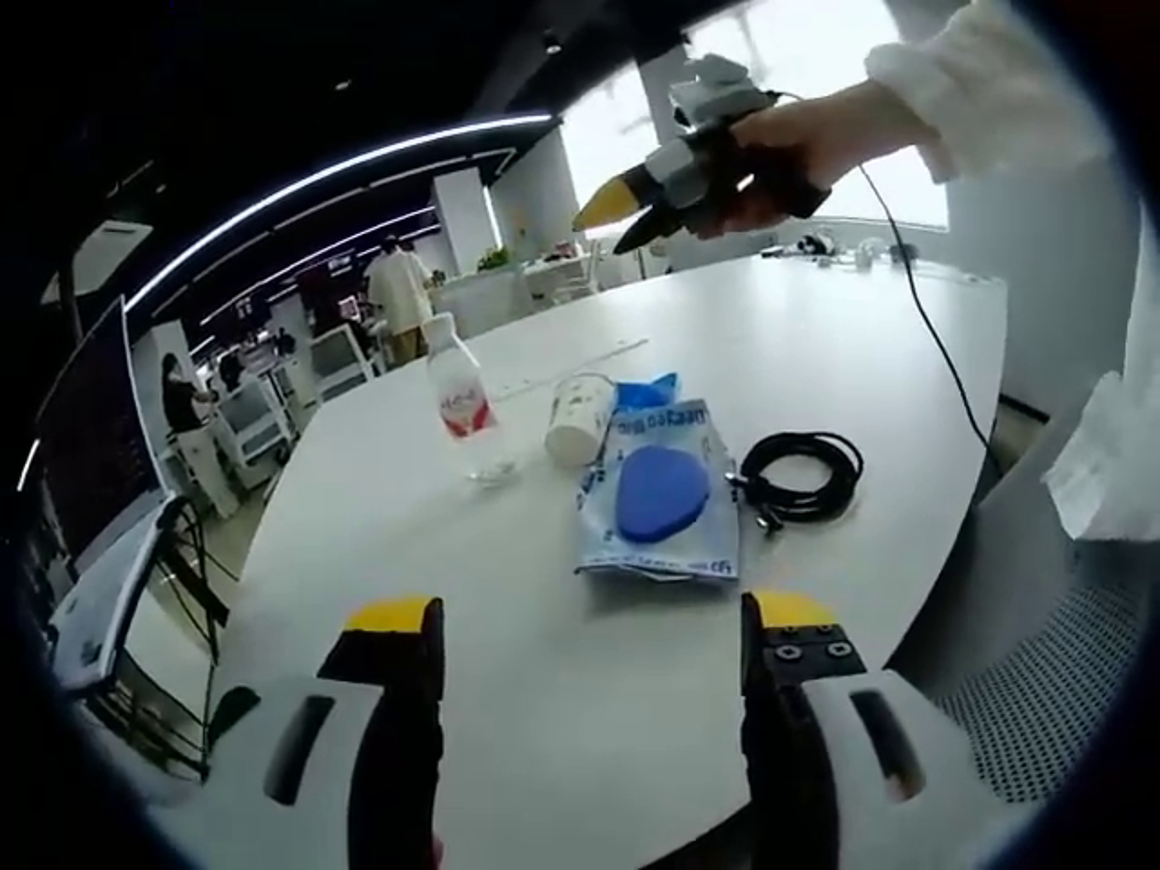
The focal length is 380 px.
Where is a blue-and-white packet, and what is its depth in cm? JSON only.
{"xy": [702, 551], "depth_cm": 24.3}
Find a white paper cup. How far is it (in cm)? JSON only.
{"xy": [586, 397], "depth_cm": 36.9}
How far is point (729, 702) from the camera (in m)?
0.154
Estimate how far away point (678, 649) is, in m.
0.191
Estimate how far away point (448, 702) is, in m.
0.181
